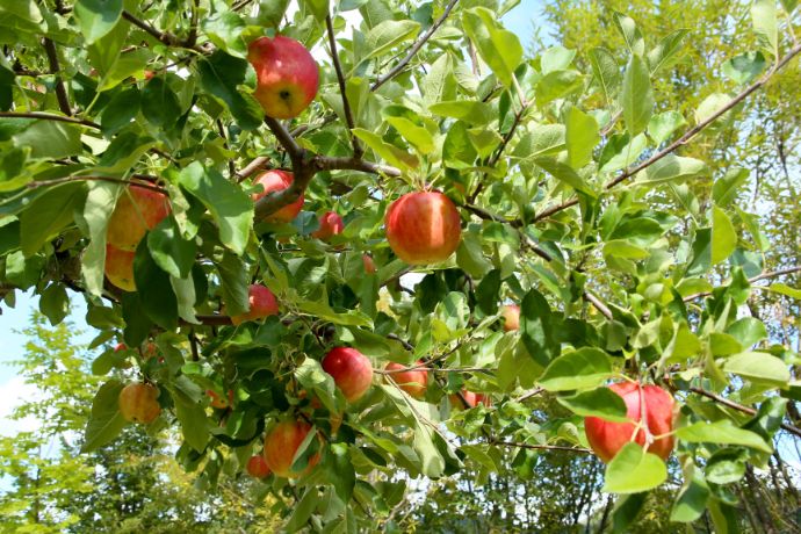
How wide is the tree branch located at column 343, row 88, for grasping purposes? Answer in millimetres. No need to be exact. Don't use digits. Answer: Seven millimetres
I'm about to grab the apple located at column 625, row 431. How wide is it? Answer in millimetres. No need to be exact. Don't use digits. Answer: Seventy-four millimetres
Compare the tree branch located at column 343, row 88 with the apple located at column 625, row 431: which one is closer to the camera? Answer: The apple
